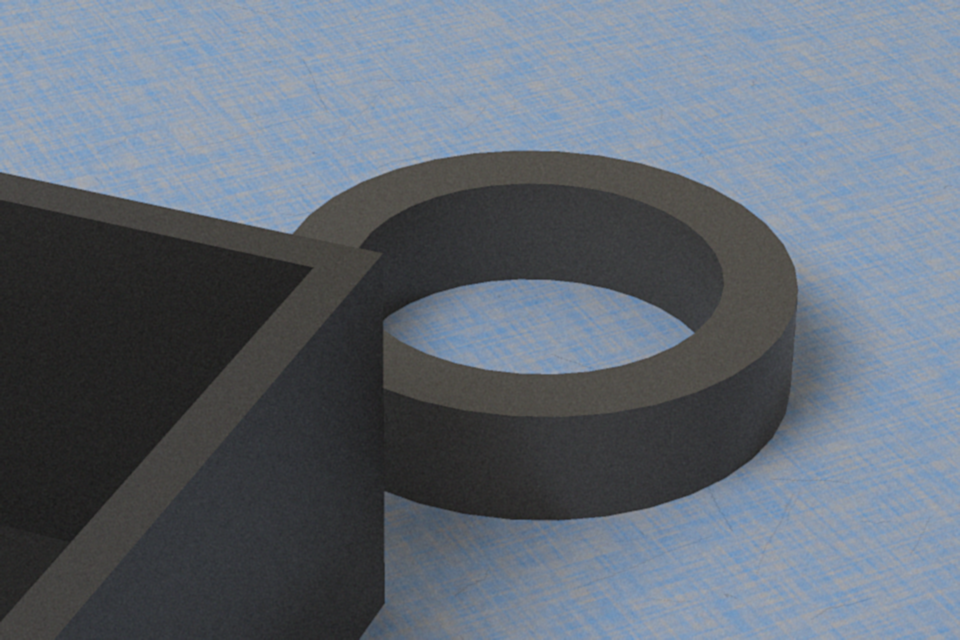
Question: Compute the depth of the surface at (73,198) in camera coordinates.
Answer: Somewhere near 53 cm.

Question: Between the surface at (692,5) and the surface at (569,192), which is nearer the lens?
Answer: Going with the surface at (569,192).

Question: Which is farther away in this picture, the surface at (577,239) or the surface at (354,622)?
Answer: The surface at (577,239) sits farther back.

Question: The surface at (692,5) from the surface at (73,198), distance?
Answer: Roughly 28 cm.

Question: If you measured straight from the surface at (354,622) to the surface at (227,453) with a ruler, what would you get?
Answer: roughly 8 cm

Question: How far does the surface at (569,192) sit from the surface at (577,239)?
Answer: I get 1 cm.

Question: Is the surface at (508,500) or is the surface at (227,453) the farther one from the camera?
Answer: The surface at (508,500), by depth.

